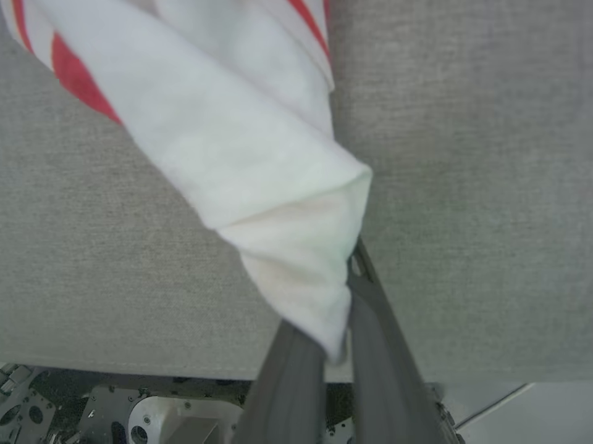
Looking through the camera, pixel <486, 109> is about 9.5cm away.
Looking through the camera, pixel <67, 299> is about 15.2cm away.
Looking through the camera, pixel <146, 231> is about 13.2cm away.
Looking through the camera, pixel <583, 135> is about 8.9cm away.
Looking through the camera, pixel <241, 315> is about 13.3cm away.
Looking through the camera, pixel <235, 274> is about 12.7cm away.
